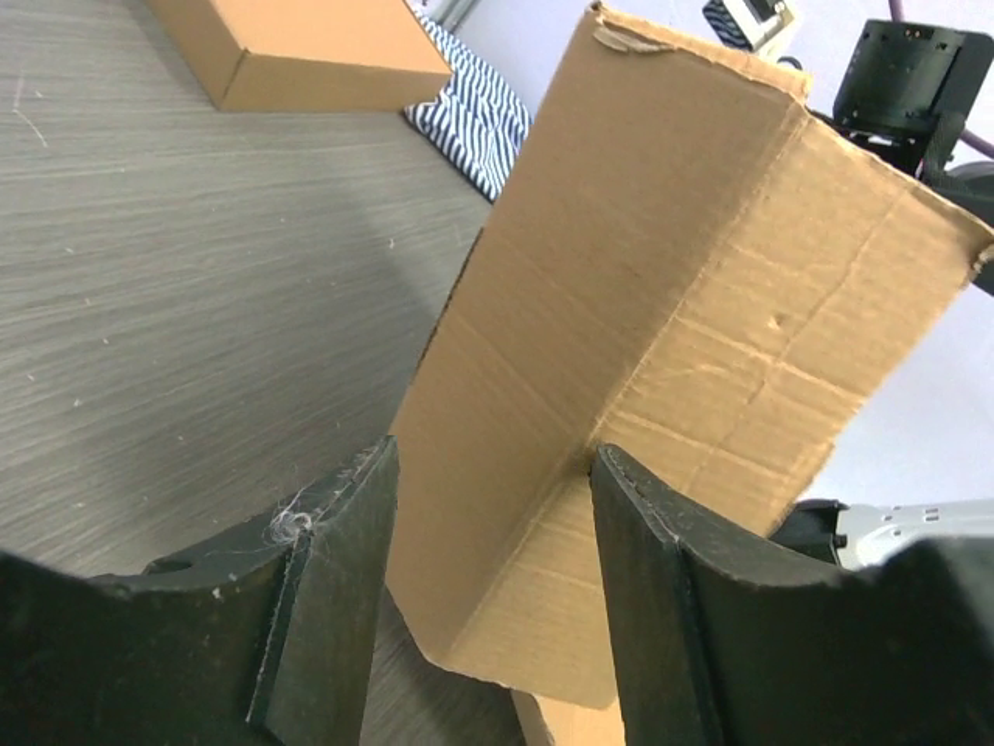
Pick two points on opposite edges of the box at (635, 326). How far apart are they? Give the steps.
Real size: about 18.2 cm
Edge pixels: (405, 617), (806, 111)
Apparent size = sqrt((806 - 405)^2 + (617 - 111)^2) = 646 px
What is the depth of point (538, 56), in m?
0.82
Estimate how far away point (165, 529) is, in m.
0.32
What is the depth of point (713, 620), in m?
0.07
